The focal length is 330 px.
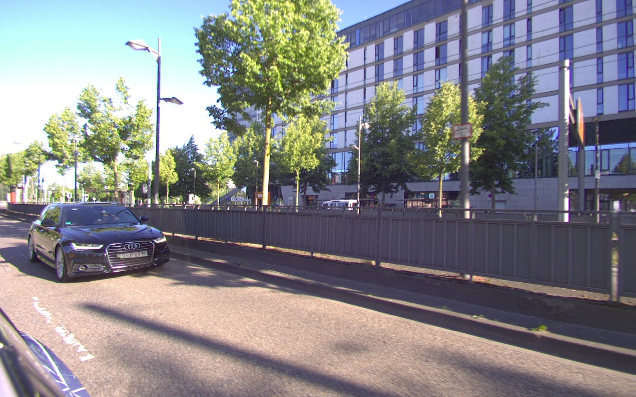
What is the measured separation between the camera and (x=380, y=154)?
34697 millimetres

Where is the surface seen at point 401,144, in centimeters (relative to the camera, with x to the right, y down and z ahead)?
(814, -474, 3036)

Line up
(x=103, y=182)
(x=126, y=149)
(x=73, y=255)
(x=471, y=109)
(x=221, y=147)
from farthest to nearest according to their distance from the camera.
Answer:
1. (x=103, y=182)
2. (x=221, y=147)
3. (x=126, y=149)
4. (x=73, y=255)
5. (x=471, y=109)

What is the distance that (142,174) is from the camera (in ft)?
142

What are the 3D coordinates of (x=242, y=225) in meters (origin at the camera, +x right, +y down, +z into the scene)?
(-1.64, 0.63, 7.72)

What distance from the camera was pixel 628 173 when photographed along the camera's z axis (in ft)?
99.1

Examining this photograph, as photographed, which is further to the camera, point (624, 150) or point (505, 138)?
point (624, 150)

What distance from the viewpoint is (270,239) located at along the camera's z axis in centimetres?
704

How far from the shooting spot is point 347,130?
167ft

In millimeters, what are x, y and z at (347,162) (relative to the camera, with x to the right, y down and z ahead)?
(3554, -3490, 34266)

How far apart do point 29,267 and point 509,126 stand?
27387 mm

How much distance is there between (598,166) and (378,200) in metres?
34.2

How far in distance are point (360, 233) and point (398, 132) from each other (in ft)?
80.7

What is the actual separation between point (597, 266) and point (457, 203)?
129 feet

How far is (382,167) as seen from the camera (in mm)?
29250

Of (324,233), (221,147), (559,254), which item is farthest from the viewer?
(221,147)

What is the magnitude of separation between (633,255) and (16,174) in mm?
45800

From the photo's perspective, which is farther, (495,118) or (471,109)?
(495,118)

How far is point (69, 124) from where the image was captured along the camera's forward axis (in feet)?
73.0

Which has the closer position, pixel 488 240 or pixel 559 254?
pixel 559 254

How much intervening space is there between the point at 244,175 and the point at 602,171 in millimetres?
37028

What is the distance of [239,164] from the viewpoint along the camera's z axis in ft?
139

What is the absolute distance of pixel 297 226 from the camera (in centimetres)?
655
